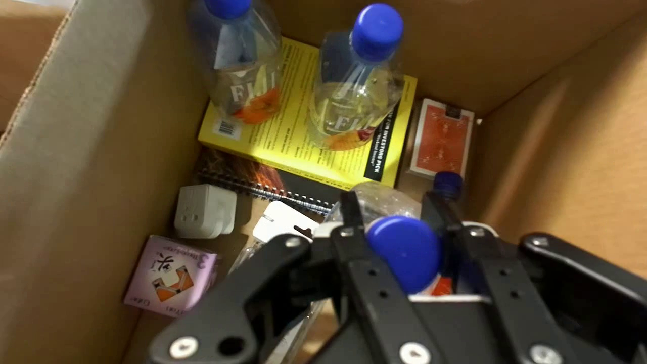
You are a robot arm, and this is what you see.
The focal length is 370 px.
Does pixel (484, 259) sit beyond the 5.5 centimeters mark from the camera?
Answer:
Yep
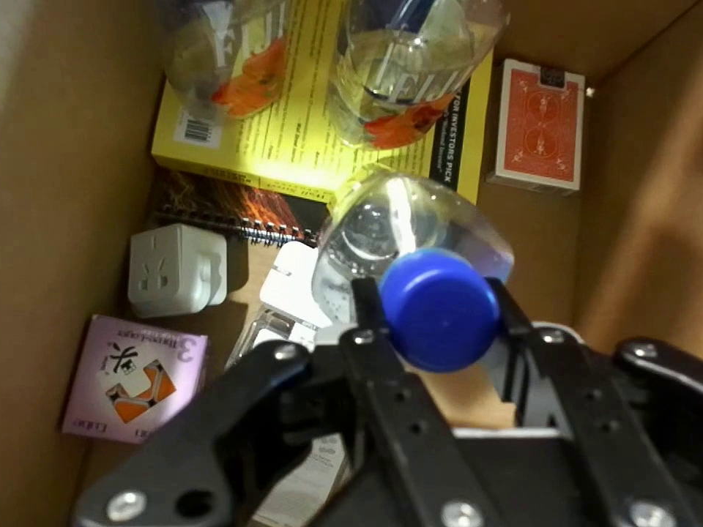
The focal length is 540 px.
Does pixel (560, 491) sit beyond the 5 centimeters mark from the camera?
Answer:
Yep
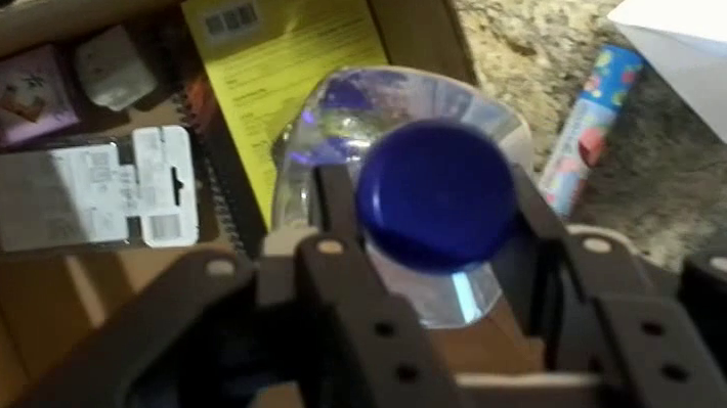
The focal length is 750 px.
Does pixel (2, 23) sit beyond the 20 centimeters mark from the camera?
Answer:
Yep
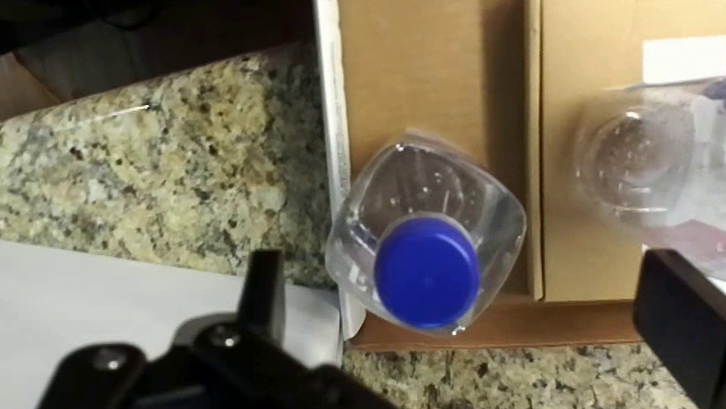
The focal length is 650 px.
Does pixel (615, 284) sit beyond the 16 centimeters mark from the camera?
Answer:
Yep
